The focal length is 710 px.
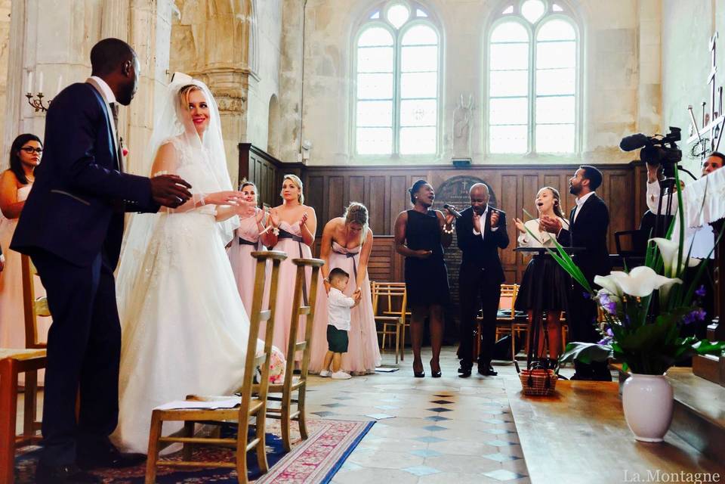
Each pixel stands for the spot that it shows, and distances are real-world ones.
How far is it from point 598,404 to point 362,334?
124 inches

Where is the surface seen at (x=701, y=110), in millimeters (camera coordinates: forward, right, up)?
(9820, 4661, 1803)

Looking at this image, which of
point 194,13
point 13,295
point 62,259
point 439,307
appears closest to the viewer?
point 62,259

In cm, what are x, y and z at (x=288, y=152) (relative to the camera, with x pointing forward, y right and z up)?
(1280, -133, 161)

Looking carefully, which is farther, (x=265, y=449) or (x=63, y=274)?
(x=265, y=449)

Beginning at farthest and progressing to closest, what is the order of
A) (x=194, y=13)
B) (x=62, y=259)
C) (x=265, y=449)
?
(x=194, y=13) > (x=265, y=449) > (x=62, y=259)

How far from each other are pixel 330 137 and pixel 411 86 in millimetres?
1811

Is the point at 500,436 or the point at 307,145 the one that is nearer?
the point at 500,436

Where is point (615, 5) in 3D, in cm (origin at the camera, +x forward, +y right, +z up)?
(1245, 442, 412)

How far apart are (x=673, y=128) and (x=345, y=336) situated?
131 inches

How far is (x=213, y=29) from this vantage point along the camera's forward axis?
11.3 m

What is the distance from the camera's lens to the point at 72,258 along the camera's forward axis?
2.78 m

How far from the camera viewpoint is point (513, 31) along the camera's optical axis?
13.0 metres

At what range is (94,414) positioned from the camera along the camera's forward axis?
304cm

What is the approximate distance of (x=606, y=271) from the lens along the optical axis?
582 centimetres

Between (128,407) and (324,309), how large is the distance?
371 centimetres

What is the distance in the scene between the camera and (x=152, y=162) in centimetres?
378

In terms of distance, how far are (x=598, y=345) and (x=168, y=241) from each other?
2137mm

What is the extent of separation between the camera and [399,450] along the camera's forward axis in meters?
3.67

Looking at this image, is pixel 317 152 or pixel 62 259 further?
pixel 317 152

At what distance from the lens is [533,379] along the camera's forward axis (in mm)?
4629

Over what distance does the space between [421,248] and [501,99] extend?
7105mm

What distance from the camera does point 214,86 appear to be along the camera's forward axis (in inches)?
438
